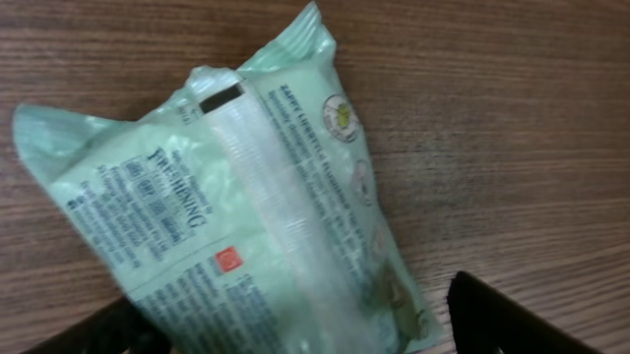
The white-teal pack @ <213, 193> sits 5 centimetres from the gripper's fingertips.
